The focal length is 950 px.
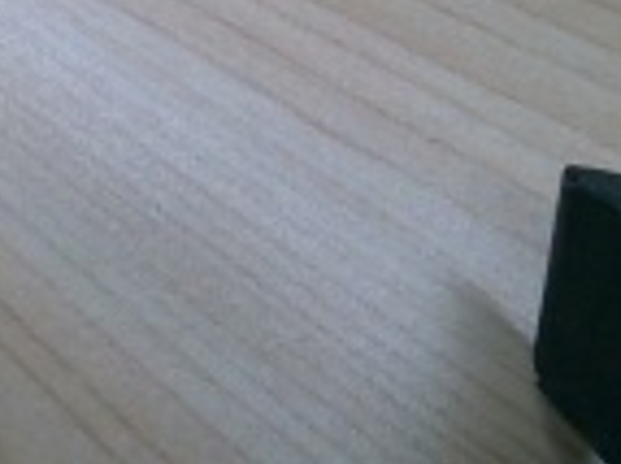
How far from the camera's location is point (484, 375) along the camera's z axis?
0.361ft

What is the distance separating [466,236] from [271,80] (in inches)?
1.17

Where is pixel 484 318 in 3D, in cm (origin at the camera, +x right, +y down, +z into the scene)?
(1.8, 0.9, 11.3)

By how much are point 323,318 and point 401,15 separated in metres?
0.044

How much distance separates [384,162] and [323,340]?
2.4cm

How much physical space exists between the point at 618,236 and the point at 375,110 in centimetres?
4.2

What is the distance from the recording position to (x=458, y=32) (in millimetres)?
129

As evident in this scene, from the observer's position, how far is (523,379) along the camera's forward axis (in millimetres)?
111

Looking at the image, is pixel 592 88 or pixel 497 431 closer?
pixel 497 431

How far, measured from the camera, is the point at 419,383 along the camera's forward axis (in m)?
0.108

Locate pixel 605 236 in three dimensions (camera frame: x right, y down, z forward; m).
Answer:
(0.024, 0.000, 0.087)

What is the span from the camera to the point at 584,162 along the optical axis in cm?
12.5

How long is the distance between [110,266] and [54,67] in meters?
0.028

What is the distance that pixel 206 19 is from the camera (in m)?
0.122

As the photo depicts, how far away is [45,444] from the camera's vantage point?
0.314 ft

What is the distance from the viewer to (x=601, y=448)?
0.098 metres

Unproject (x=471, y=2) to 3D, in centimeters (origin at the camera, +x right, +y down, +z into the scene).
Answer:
(2.1, -3.1, 13.2)

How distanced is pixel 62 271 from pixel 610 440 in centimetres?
5.6

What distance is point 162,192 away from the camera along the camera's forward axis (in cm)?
11.1
